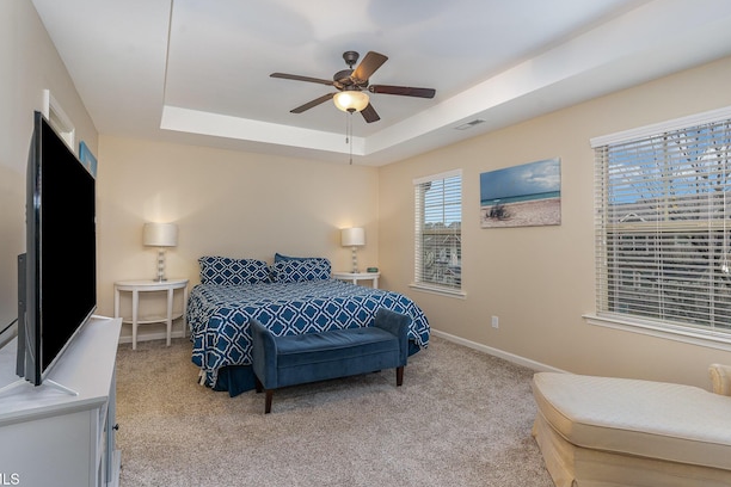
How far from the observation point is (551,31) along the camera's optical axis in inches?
104

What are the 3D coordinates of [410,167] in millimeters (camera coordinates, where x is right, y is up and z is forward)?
(620, 1052, 5358)

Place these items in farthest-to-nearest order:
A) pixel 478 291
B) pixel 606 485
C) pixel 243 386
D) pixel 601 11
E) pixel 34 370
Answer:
pixel 478 291 > pixel 243 386 > pixel 601 11 > pixel 606 485 > pixel 34 370

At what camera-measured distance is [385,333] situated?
310 centimetres

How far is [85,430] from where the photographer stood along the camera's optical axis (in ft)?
3.48

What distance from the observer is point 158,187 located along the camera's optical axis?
15.0ft

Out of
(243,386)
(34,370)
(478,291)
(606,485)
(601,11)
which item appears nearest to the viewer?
(34,370)

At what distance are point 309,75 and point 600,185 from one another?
2.57 meters

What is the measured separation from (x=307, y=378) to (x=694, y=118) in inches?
124

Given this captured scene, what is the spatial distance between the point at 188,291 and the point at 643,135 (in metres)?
4.72

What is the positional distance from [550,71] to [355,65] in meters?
1.47

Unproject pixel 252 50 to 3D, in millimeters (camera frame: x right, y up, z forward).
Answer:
(-847, 1443, 2885)

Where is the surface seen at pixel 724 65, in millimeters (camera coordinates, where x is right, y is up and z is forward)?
(2273, 1130, 2469)

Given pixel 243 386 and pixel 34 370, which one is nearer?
pixel 34 370

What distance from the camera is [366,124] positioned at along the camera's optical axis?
185 inches

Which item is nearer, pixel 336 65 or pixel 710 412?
pixel 710 412

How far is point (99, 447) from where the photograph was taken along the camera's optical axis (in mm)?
1187

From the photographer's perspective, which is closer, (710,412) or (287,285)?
(710,412)

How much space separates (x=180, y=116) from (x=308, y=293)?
240 cm

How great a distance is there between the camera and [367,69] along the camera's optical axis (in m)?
2.49

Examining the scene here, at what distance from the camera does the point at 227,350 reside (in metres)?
2.81

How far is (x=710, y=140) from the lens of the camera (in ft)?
8.33

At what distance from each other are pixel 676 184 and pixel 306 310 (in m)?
2.87
